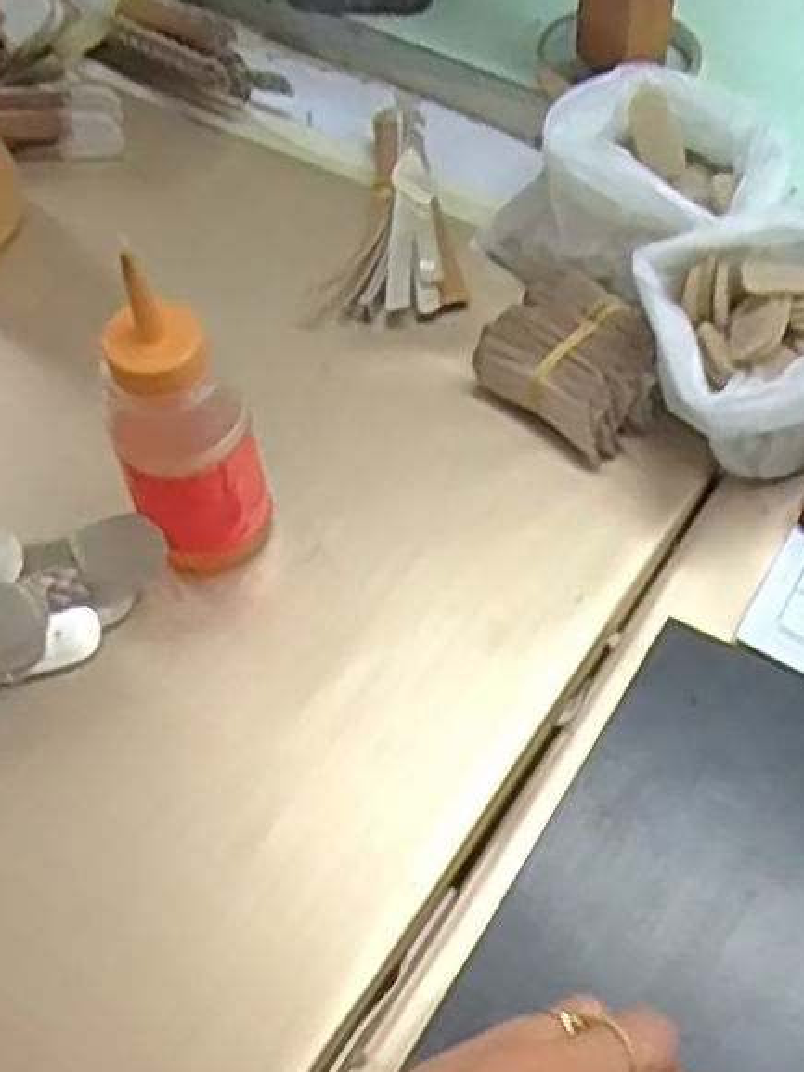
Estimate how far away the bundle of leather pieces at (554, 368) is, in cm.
54.4
